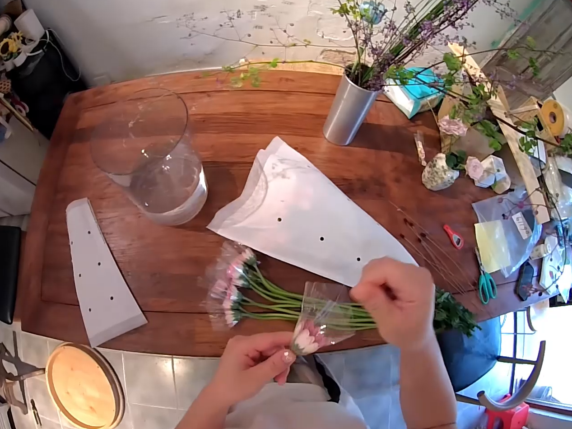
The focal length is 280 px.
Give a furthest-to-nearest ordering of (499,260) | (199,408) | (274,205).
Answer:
(499,260) > (274,205) > (199,408)

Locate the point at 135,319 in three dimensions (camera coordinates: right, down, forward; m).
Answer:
(-0.366, 0.249, 0.570)

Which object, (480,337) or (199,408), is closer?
(199,408)

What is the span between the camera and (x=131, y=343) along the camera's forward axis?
0.58m

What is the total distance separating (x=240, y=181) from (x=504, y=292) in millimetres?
909

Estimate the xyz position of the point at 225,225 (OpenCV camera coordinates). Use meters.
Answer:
(-0.133, 0.025, 0.607)

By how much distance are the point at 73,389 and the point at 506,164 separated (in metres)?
2.42

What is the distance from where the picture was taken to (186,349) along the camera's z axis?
23.50 inches

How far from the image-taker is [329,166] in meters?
0.77

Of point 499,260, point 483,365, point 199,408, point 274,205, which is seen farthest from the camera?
point 483,365

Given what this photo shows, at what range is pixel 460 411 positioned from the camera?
105.1 centimetres

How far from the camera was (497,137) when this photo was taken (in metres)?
0.20

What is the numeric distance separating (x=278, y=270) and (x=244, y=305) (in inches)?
4.57

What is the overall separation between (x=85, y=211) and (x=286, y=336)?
2.271 ft

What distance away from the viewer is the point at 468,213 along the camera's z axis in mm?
753

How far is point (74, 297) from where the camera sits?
1.847 ft

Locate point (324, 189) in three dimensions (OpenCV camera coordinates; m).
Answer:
(0.086, -0.057, 0.621)

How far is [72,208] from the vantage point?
637mm

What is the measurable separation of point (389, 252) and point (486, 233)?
0.42 m

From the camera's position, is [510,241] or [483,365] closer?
[510,241]

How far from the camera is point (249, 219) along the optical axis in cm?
60.0

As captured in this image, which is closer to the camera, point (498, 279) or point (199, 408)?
point (199, 408)

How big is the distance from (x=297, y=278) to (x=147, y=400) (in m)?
1.28
